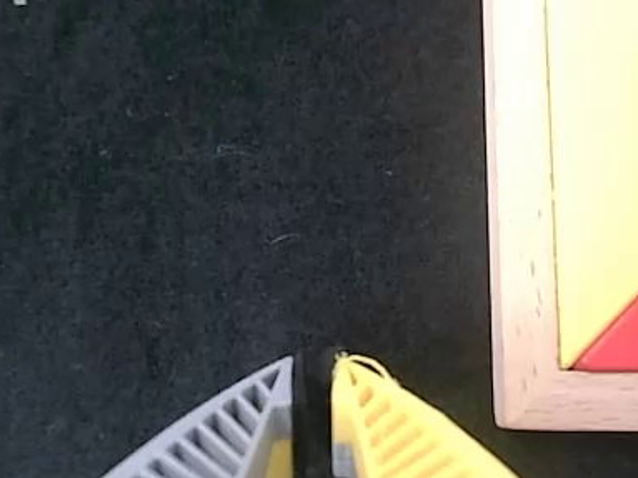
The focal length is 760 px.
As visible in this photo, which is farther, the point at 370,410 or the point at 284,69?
the point at 284,69

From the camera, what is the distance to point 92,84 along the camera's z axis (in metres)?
0.147

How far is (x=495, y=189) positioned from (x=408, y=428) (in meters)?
0.048

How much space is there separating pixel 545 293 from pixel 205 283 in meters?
0.061

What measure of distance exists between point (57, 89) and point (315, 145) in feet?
0.167

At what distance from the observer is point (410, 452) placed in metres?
0.101

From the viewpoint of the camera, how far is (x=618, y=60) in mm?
134

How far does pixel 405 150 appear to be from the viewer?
14.2cm

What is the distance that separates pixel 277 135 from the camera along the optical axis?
0.471 ft

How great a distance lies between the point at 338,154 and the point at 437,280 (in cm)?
3.0

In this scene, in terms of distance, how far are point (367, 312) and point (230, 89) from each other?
1.96 inches

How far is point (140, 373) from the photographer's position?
139 millimetres

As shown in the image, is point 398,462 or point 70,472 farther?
point 70,472

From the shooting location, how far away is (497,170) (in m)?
0.133

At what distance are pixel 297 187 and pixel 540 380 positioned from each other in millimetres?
56

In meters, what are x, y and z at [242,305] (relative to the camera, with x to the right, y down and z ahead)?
(-0.014, 0.012, 0.140)

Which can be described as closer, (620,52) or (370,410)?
(370,410)

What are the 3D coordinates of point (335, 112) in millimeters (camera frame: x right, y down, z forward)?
(3, -24, 144)

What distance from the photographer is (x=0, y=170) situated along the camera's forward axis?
14.6 cm

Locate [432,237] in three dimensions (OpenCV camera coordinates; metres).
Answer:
(0.021, 0.000, 0.140)

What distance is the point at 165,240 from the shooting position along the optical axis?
14.2 centimetres
